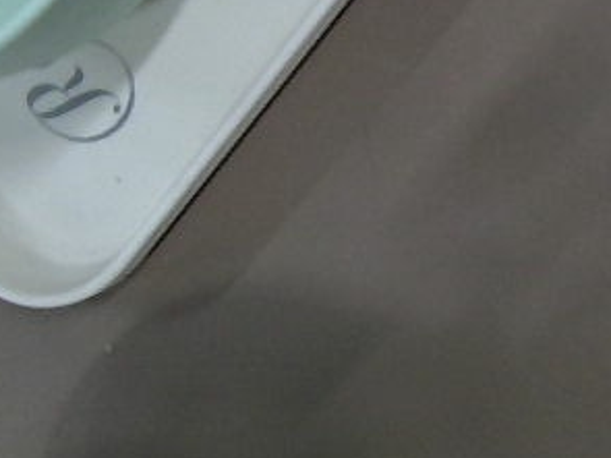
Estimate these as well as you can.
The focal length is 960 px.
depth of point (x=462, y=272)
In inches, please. 7.8 inches or so.
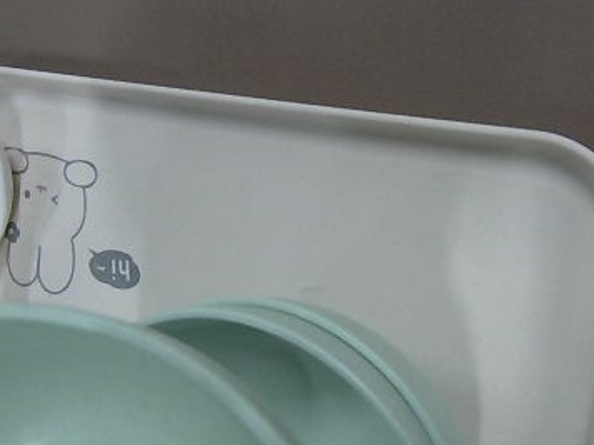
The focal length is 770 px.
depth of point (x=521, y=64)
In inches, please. 9.6 inches or so.
